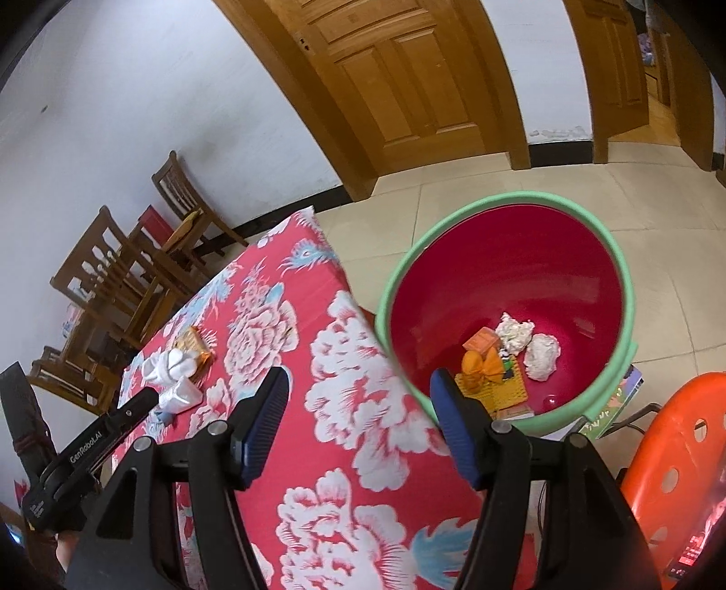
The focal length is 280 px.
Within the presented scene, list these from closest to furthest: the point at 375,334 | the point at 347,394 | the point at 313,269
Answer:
the point at 347,394 < the point at 375,334 < the point at 313,269

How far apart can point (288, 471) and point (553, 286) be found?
370 millimetres

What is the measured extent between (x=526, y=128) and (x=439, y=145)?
1.672 feet

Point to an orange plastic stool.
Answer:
(672, 445)

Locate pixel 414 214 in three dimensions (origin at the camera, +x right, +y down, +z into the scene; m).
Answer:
(0.245, -0.395, 1.218)

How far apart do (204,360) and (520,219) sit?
1.348ft

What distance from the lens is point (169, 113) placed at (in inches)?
43.98

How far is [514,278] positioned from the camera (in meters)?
0.342

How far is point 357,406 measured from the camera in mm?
193

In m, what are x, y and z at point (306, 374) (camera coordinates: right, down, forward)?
(-0.048, 0.064, 0.233)

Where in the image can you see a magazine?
[617, 400]

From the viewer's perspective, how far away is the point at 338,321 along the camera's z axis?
252 mm

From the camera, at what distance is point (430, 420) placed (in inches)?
6.72

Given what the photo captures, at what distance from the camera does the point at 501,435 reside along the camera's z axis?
0.226ft

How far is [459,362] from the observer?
408mm

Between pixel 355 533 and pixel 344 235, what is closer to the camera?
pixel 355 533

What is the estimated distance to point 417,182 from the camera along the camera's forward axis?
1359mm

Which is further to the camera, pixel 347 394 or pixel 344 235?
pixel 344 235

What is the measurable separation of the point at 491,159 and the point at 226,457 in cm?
156.1
